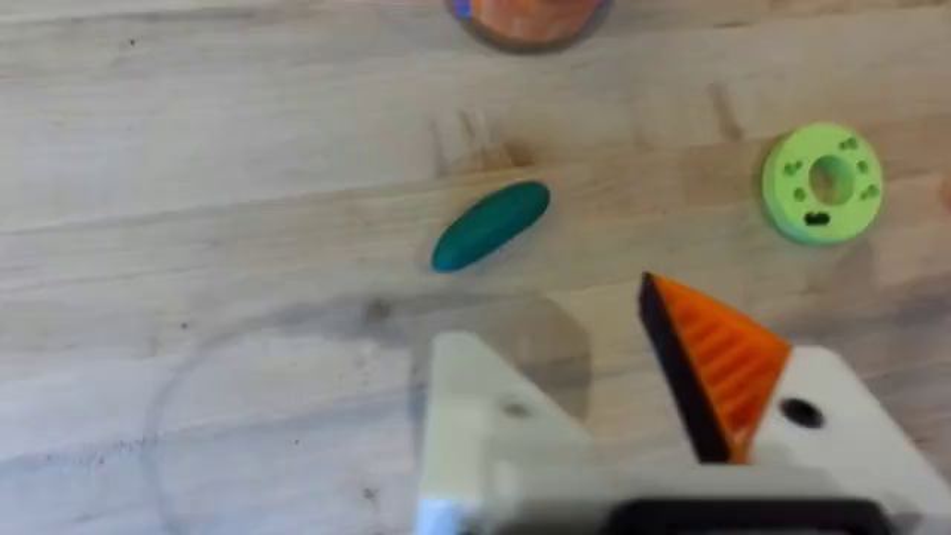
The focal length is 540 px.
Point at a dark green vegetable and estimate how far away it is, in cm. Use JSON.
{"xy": [491, 225], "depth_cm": 35.2}
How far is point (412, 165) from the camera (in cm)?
38.2
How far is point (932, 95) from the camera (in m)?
0.44
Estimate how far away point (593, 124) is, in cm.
40.1
